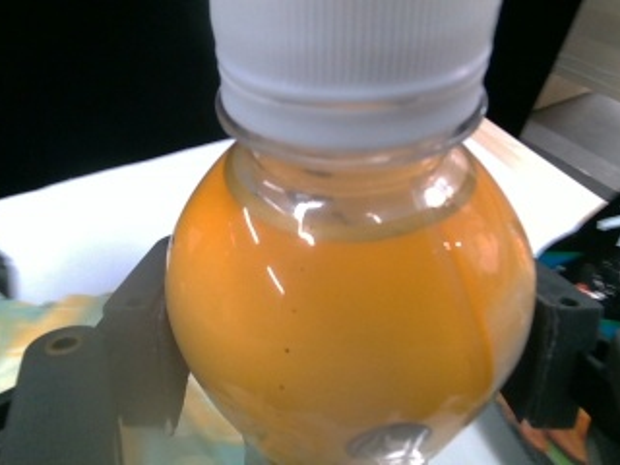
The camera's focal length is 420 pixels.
Q1. What's the distance between the bottle at (x=347, y=291) and the spot at (x=130, y=330)? (in mm)
A1. Around 38 mm.

Q2. So how far away from us is the bottle at (x=347, y=291) in this picture? (in mm)
A2. Around 55 mm.

Q3. please estimate depth for the spot at (x=185, y=256)
(in mm)
A3. Around 65 mm.

Q4. Could you tell me how far apart the spot at (x=214, y=233) and the spot at (x=185, y=256) really are? (in mm)
A4. Around 8 mm.

Q5. Measure the straight-line distance from the spot at (x=421, y=20) to the spot at (x=510, y=173). (in mm)
A5. Around 413 mm.

Q6. between the spot at (x=72, y=287) and the spot at (x=214, y=233) which is further from camera
A6. The spot at (x=72, y=287).

Q7. the depth at the spot at (x=421, y=20)? (in mm)
A7. Around 44 mm.

Q8. Find the distance between the spot at (x=340, y=227) and the camera. (in mm)
A8. Around 55 mm.

